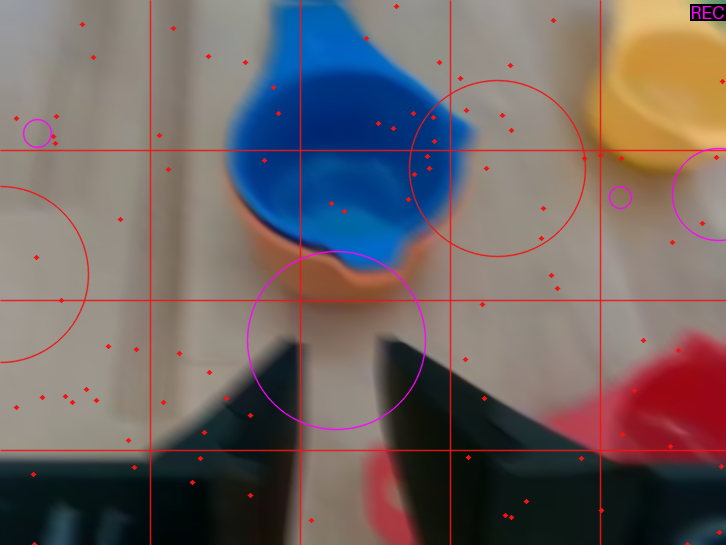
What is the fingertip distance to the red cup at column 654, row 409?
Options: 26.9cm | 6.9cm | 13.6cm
13.6cm
